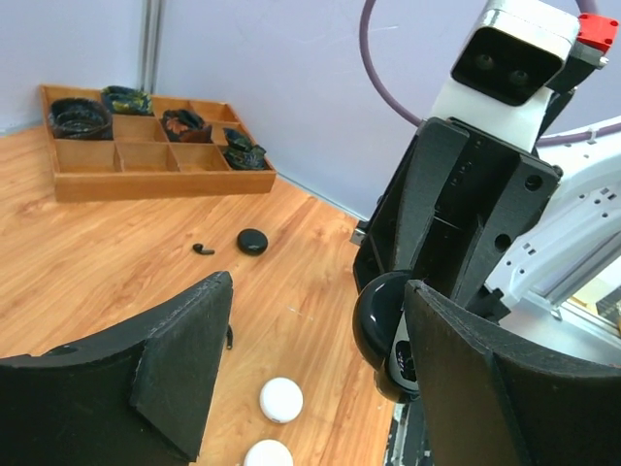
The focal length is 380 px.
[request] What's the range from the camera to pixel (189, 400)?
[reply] Estimated at 4.1 in.
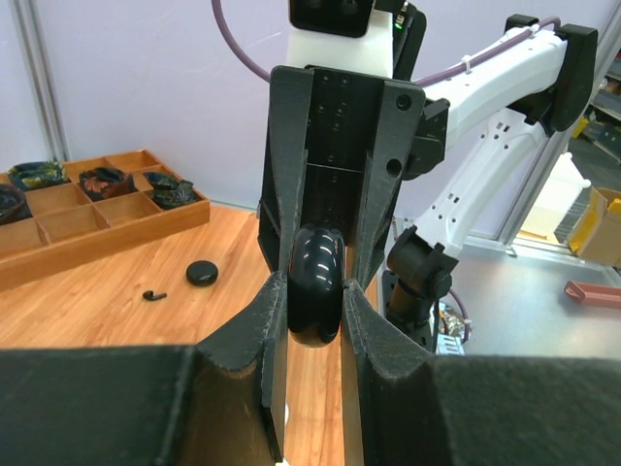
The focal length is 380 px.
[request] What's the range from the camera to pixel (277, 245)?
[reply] Estimated at 8.5 in.
